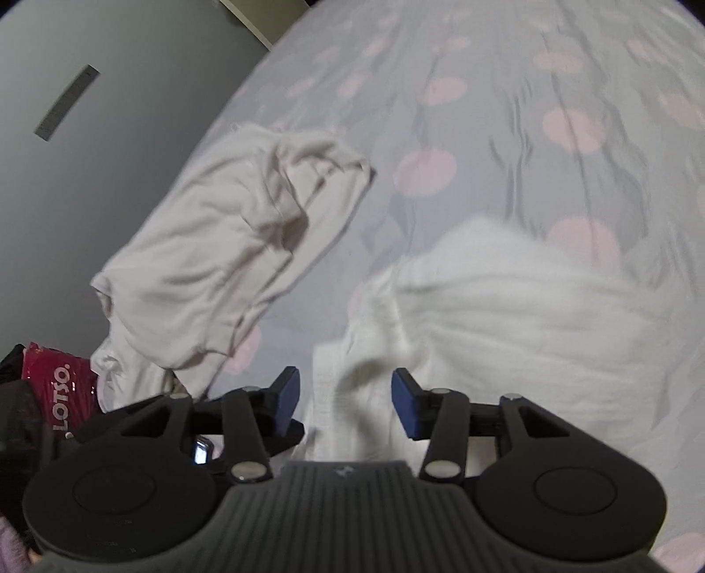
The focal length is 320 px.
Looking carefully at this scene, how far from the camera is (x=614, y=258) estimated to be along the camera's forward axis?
189 millimetres

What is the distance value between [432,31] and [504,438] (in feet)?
2.095

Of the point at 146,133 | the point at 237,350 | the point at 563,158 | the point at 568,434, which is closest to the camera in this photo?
the point at 568,434

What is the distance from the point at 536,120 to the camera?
26.6cm

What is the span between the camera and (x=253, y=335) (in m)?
0.354

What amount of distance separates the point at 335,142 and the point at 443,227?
0.173 metres

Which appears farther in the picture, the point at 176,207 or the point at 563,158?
the point at 176,207

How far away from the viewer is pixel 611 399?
0.506 ft

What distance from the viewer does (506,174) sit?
0.872ft

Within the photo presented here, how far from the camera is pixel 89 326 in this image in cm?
116.9

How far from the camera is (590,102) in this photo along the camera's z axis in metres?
0.235

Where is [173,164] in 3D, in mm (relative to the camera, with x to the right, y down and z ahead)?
(-832, -652, 1359)

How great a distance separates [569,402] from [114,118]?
171.6 centimetres

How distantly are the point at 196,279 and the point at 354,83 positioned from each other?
40.0 cm

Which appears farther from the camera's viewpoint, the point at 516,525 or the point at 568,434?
the point at 568,434

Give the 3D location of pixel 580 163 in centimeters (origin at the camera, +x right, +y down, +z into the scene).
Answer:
(21.2, -12.2, 22.6)

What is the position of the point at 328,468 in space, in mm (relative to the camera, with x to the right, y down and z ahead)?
(-3, 33, 59)

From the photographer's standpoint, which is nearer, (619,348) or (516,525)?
(516,525)

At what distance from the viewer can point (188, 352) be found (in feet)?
1.195

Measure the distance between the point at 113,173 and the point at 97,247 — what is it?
1.115 feet

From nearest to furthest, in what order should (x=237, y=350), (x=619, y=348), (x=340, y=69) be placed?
(x=619, y=348) → (x=237, y=350) → (x=340, y=69)

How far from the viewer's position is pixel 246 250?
0.360 metres

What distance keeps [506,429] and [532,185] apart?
0.830 ft
